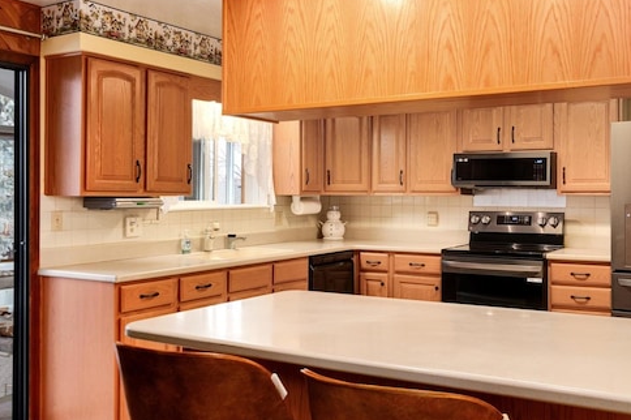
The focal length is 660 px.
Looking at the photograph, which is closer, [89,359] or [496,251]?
[89,359]

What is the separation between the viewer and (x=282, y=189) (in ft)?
17.4

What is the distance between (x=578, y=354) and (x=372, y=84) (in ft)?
3.42

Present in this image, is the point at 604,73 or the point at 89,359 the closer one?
the point at 604,73

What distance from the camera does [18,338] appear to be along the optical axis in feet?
12.4

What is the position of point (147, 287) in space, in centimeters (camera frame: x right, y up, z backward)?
(-89, -41, -352)

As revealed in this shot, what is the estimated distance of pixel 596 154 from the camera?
4305 mm

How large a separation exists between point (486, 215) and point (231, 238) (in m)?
1.94

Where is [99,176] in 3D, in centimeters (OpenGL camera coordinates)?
(-119, 18, -369)

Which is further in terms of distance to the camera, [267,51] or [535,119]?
[535,119]

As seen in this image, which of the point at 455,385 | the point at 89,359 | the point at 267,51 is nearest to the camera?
the point at 455,385

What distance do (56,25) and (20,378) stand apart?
1.98 meters

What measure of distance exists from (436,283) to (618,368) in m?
3.14

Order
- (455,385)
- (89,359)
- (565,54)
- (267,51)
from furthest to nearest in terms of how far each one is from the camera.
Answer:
(89,359) → (267,51) → (565,54) → (455,385)

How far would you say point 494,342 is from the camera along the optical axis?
5.96 ft

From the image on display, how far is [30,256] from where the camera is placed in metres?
3.70

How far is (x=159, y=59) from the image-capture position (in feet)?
13.2

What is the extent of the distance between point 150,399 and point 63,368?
2.28 meters

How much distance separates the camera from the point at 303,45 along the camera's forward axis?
2.26 meters

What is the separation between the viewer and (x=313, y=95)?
7.42ft

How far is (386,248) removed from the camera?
4.90m

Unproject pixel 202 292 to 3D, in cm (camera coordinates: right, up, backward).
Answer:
(-64, -47, -379)

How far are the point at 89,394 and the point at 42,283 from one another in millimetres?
677
